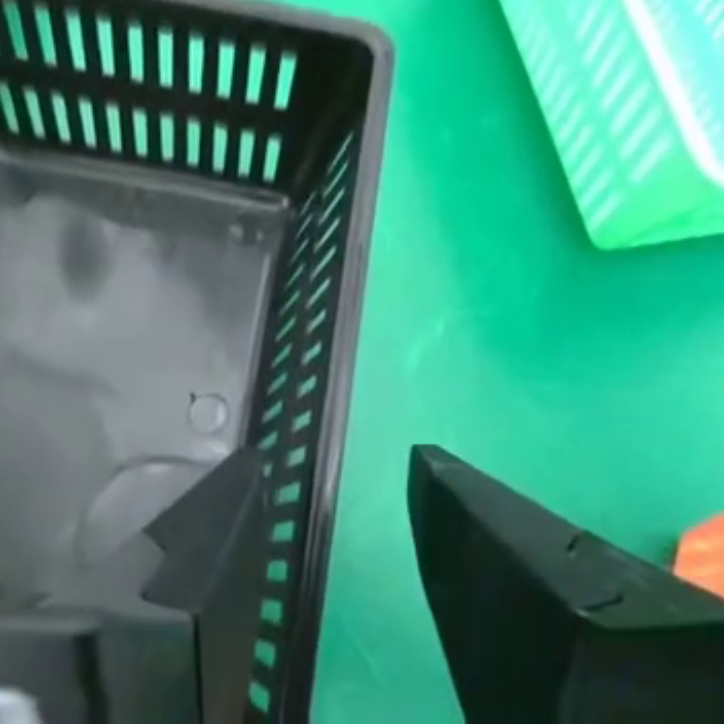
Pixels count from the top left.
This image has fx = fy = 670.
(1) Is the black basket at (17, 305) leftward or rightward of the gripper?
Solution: Going by the photo, left.
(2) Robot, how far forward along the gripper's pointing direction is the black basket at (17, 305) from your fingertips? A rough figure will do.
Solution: The black basket at (17, 305): 6 centimeters.
